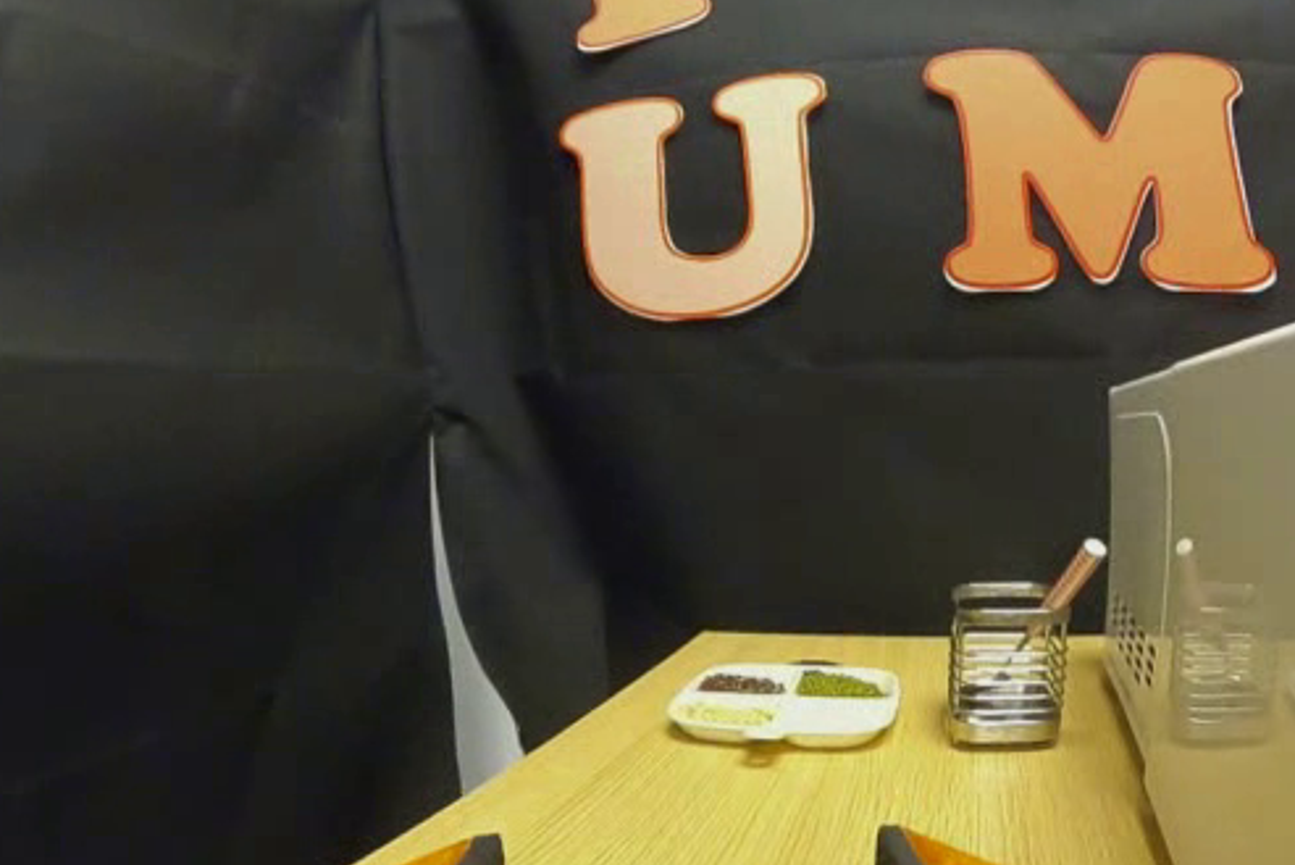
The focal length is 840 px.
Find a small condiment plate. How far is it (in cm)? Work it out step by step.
Pixel: (715, 711)
Edge pixels: (668, 705), (899, 705)
Apparent size = 899 - 668 = 231 px
Real size ≈ 16.9 cm
Depth = focal length * real size / apparent size = 840 * 16.9 / 231 = 61.5 cm
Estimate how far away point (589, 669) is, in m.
1.107
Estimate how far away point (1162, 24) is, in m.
0.705
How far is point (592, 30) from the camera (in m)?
0.933
